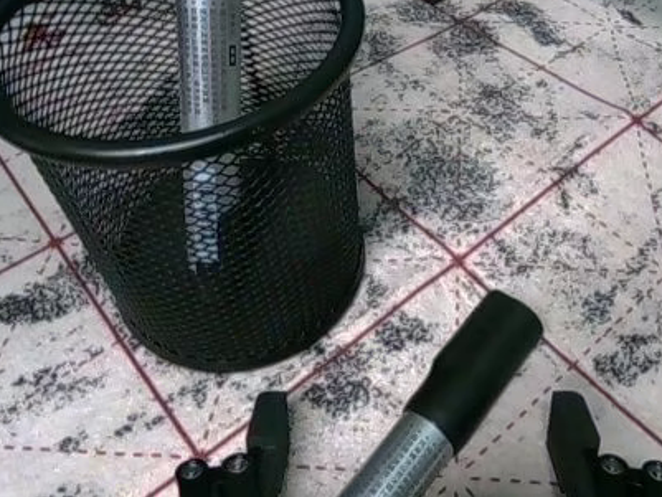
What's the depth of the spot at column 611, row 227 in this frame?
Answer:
about 21.9 cm
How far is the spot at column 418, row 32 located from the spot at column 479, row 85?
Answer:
about 4.6 cm
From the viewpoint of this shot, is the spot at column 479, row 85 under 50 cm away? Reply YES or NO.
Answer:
YES
